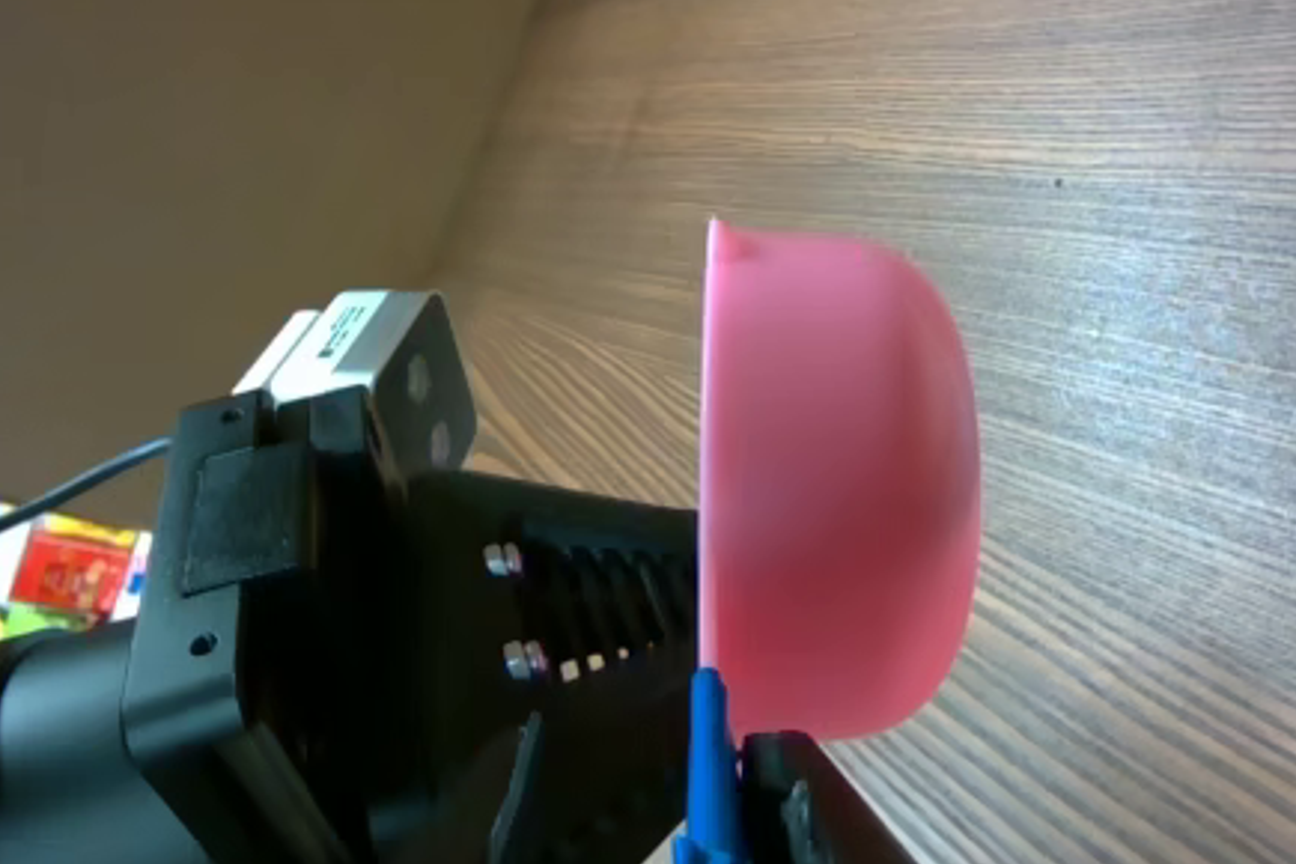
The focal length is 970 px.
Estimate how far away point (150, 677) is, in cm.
10.8
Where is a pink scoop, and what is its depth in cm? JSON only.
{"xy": [838, 454], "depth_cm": 11.4}
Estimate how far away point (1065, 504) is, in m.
0.289
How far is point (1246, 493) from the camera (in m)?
0.249
